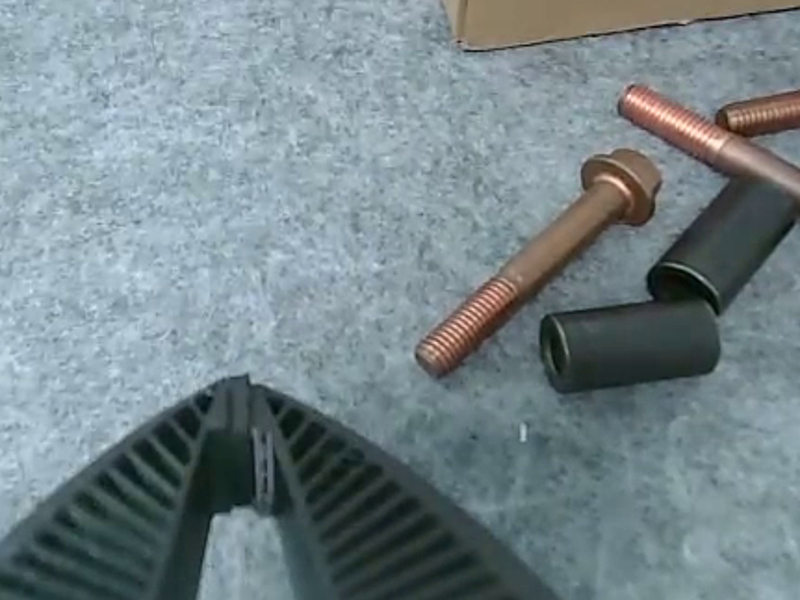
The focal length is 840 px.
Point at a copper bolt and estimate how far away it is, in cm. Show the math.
Location: (620, 182)
Endpoints: (422, 339), (652, 164)
Apparent size = √((652 - 422)² + (339 - 164)²) = 289 px
Real size ≈ 7.0 cm
Distance from the camera = focal length · real size / apparent size = 840 · 7.0 / 289 = 20.3 cm
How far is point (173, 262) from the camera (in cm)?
21.2
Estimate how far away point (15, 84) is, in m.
0.247
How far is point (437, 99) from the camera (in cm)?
23.7
